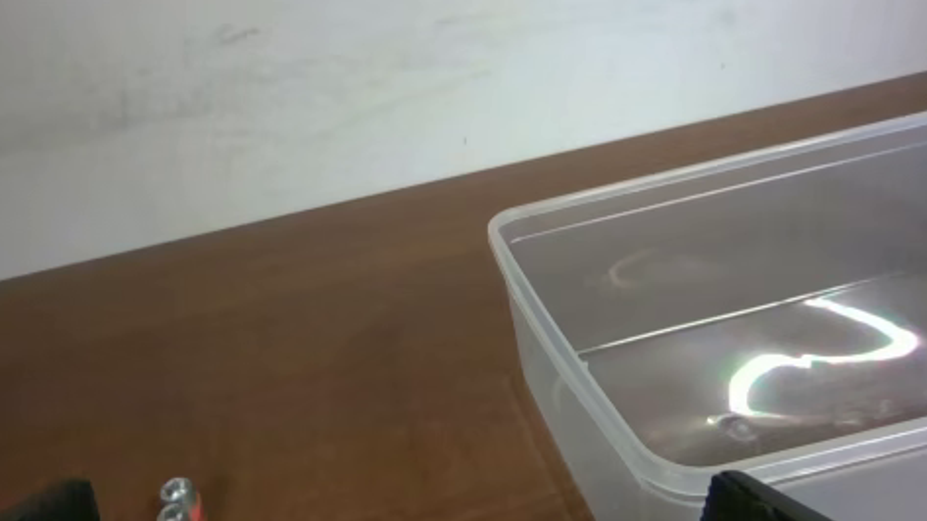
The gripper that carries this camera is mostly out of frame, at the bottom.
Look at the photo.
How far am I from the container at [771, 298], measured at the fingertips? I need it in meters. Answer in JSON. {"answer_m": 0.355}
